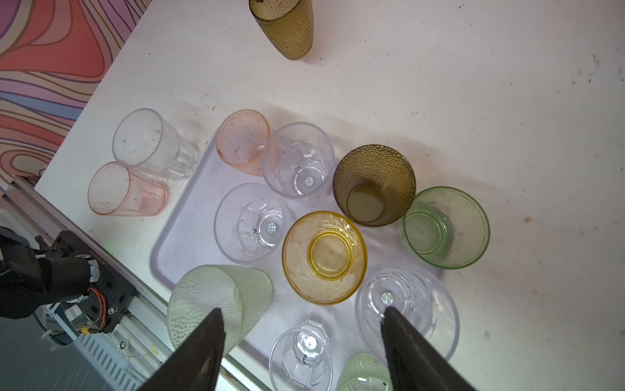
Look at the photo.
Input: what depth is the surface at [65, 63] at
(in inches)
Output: 18.6 inches or so.
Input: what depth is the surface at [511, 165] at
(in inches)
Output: 11.0 inches or so.
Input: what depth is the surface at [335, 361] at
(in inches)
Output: 10.7 inches or so.
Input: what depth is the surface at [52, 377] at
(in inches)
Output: 13.6 inches or so.
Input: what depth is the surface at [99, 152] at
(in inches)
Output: 17.2 inches or so.
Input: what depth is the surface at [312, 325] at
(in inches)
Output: 11.2 inches or so.
